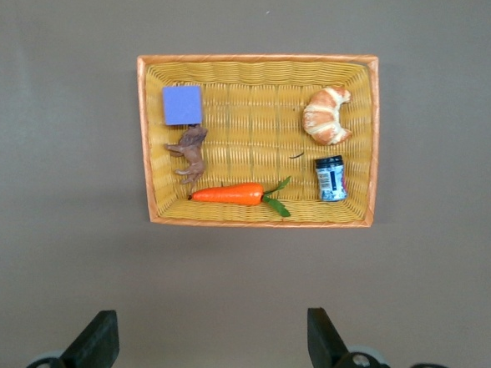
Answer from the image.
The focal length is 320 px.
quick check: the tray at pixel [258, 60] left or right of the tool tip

right

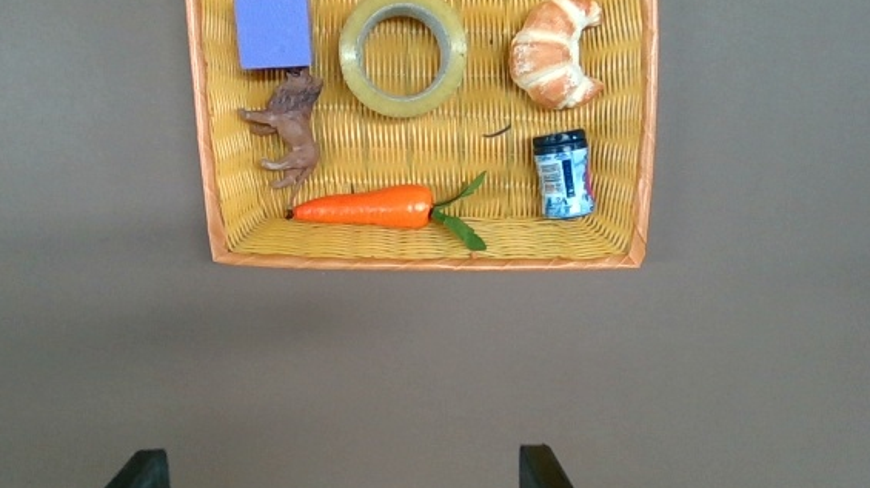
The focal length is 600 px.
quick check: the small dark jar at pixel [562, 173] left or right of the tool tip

right

